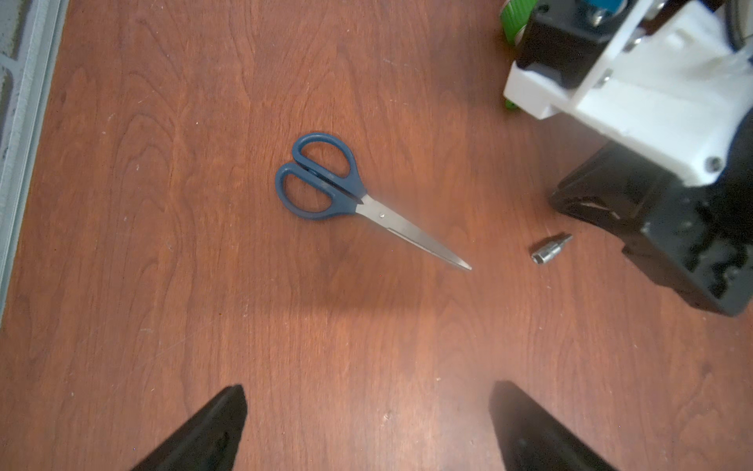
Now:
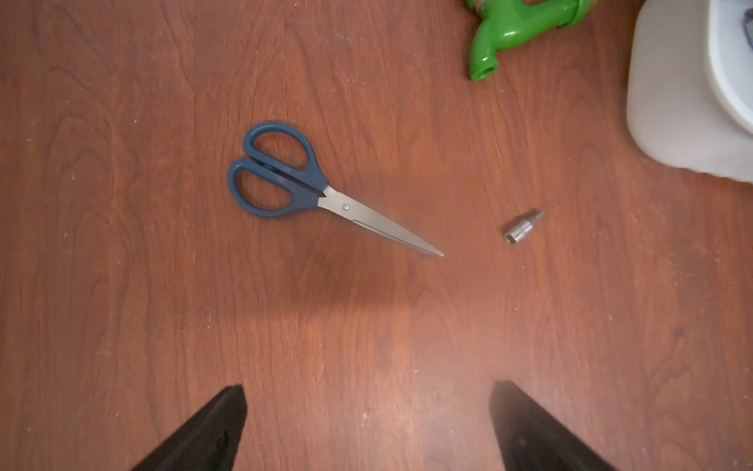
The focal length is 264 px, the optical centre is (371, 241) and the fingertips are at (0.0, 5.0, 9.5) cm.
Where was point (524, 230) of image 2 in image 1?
[552, 251]
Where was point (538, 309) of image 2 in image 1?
[562, 329]
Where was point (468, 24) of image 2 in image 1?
[506, 57]
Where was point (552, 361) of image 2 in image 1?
[574, 384]
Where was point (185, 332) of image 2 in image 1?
[222, 318]
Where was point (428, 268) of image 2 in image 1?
[455, 280]
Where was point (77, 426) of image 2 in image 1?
[115, 397]
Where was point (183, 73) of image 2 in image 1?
[243, 84]
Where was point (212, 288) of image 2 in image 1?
[251, 280]
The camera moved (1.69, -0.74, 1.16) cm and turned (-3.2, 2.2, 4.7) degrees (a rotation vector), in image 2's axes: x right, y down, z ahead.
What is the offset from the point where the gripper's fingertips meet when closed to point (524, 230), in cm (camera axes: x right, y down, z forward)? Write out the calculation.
Same point in image 1: (552, 251)
Lens distortion: small
With the camera's turn undone = (552, 251) rotated by (3.2, -2.2, -4.7) degrees = (537, 222)
Shift in x = 537 − 524 = 13 px
Pixels from centre = 537 − 371 = 166 px
Depth = (focal length × move right − pixels from centre × move ahead) ÷ shift = (264 × 1.69 − 166 × 1.16) ÷ 13 = (446.16 − 192.56) ÷ 13 = 253.6 ÷ 13 = 19.5 cm
Right of the camera = (x − centre x) × depth ÷ focal length = (524 − 371) × 19.5 ÷ 264 = 11.3 cm
Down from the camera = (y − centre y) × depth ÷ focal length = (230 − 241) × 19.5 ÷ 264 = -0.8 cm
From the fingertips = (right, down, depth) − fingertips = (11.3, -0.8, 19.5) − (0.0, 5.0, 9.5) = (11.3, -5.8, 10.0) cm
Between the fingers? no
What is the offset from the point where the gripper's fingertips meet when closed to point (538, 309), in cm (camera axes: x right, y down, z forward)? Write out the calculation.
Same point in image 1: (562, 329)
Lens distortion: small
With the camera's turn undone = (562, 329) rotated by (3.2, -2.2, -4.7) degrees = (550, 296)
Shift in y = 296 − 309 = -13 px
Pixels from centre = 296 − 241 = 55 px
Depth = (focal length × move down − pixels from centre × move ahead) ÷ shift = (264 × (-0.74) − 55 × 1.16) ÷ (-13) = (-195.36 − 63.8) ÷ (-13) = -259.16 ÷ (-13) = 19.9 cm
Right of the camera ≈ 12.6 cm
Down from the camera ≈ 4.7 cm
From the fingertips = (right, down, depth) − fingertips = (12.6, 4.7, 19.9) − (0.0, 5.0, 9.5) = (12.6, -0.3, 10.4) cm
Between the fingers? no
